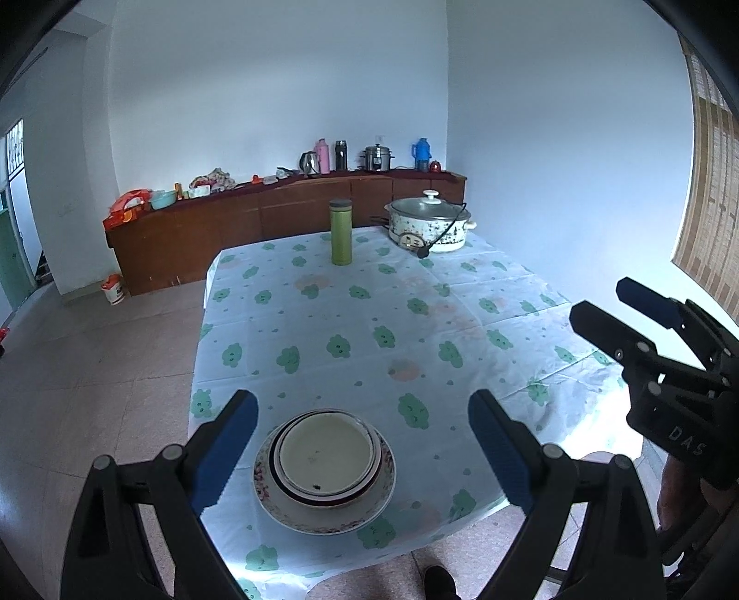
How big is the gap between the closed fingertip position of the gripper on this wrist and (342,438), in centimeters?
21.7

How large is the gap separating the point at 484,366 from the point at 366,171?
8.244 feet

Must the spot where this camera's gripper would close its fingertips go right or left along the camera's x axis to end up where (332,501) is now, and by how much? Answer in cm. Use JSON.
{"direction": "left", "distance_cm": 2.7}

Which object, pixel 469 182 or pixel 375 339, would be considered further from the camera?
pixel 469 182

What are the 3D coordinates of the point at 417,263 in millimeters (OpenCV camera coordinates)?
(169, -157, 828)

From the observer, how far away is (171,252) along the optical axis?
2.177 m

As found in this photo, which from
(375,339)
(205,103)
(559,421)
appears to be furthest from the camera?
(205,103)

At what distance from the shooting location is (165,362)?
61.79 inches

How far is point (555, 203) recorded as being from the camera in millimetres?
1586

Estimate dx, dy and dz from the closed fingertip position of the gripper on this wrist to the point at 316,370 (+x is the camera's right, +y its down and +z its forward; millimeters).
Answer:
(-80, 63, 365)

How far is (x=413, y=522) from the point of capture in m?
0.283

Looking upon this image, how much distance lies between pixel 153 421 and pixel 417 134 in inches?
133.28

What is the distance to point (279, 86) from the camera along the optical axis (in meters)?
1.914

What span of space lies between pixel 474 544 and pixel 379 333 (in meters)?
0.969

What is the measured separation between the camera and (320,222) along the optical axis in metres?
2.497

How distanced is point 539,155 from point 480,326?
1.911m

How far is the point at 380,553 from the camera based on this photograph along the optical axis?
26.0 centimetres

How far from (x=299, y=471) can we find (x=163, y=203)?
2744 millimetres

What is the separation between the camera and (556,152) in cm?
140.0

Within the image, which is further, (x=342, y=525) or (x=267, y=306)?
(x=267, y=306)

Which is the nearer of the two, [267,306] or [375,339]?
[375,339]

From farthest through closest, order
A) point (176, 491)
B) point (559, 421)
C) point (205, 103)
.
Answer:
point (205, 103)
point (559, 421)
point (176, 491)

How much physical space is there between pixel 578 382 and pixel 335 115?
2.840m

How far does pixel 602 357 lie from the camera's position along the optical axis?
49.3 centimetres

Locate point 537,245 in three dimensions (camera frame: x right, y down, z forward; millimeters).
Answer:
(1389, -556, 1871)

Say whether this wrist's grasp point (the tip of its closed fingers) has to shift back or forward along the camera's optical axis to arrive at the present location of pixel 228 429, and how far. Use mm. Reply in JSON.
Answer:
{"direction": "back", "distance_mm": 39}

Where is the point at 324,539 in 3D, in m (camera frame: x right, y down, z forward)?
(-0.046, 0.274, 0.264)
